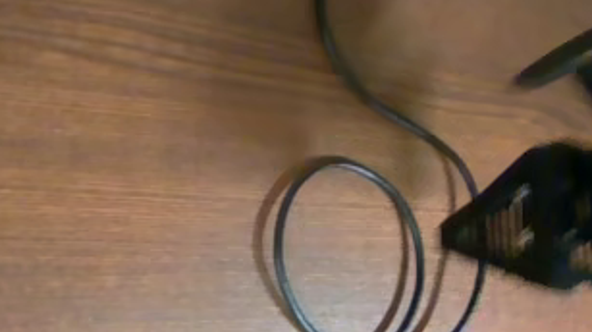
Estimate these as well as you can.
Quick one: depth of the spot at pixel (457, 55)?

19.0 in

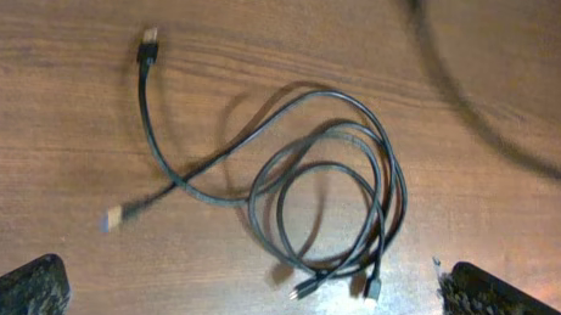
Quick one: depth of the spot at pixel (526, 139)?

21.4 in

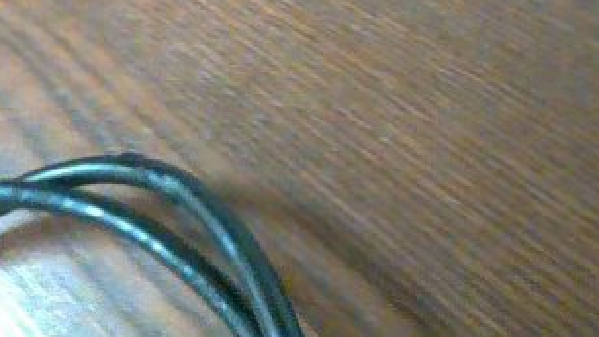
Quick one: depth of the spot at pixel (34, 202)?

5.4 in

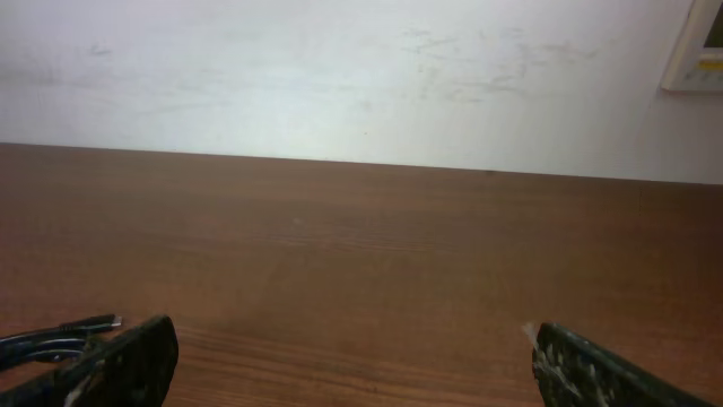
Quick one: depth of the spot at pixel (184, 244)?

16.7 in

